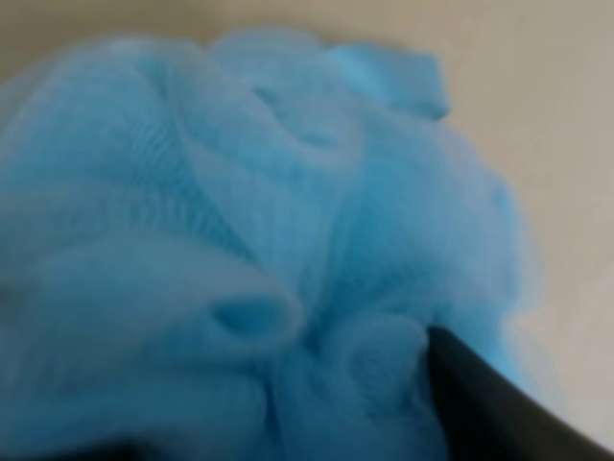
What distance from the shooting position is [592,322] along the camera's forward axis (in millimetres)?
195

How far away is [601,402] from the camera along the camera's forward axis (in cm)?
19.8

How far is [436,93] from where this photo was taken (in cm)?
17.6

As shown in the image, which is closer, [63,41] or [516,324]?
[63,41]

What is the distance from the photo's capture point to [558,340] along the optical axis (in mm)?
193

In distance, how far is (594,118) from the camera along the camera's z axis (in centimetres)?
18.8

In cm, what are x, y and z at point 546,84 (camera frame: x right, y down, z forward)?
(7.2, -4.9, 18.4)

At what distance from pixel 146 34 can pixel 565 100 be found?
0.127 m

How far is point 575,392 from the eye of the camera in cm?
19.6

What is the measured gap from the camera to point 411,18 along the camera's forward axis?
174 millimetres

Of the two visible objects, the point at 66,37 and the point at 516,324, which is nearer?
the point at 66,37

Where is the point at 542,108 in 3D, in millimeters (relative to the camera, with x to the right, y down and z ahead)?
(71, -42, 185)

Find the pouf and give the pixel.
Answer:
(240, 239)

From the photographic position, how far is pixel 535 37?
18.2 cm

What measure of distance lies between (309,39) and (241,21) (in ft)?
0.065

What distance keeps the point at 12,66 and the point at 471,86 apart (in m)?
0.130

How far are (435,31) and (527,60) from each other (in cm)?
3.1
